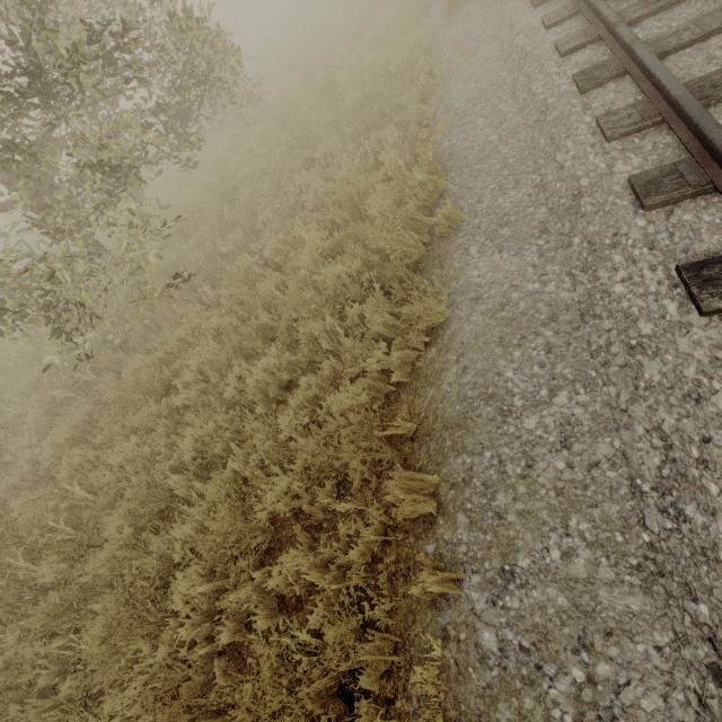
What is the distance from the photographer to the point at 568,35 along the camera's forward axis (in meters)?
4.54

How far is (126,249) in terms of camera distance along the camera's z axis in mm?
4188

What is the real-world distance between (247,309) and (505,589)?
4.71 m

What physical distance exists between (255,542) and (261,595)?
41 cm

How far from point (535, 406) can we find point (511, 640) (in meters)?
1.35

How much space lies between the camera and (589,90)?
3.82 m

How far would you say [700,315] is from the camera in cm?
215

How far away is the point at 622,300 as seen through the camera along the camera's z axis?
8.09 ft

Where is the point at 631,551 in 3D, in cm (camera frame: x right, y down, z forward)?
(139, 97, 185)

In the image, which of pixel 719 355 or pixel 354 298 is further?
pixel 354 298

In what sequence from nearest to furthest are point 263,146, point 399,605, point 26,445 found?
point 399,605, point 26,445, point 263,146

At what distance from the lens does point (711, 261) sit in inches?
88.4

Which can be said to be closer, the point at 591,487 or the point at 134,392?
the point at 591,487

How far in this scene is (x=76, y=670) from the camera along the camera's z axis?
369cm

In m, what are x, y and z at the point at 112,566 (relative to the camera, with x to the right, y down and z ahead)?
(-2.52, 2.09, 3.66)

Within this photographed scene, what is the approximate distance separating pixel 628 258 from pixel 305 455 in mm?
2862

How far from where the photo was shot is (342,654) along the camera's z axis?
2350 mm

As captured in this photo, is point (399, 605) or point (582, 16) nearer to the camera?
point (399, 605)

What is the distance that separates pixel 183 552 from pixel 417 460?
2.51 m

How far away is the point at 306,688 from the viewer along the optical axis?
2213mm

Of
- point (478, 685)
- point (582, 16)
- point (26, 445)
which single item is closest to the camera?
point (478, 685)

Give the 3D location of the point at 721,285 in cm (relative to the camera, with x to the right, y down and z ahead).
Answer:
(214, -44, 214)
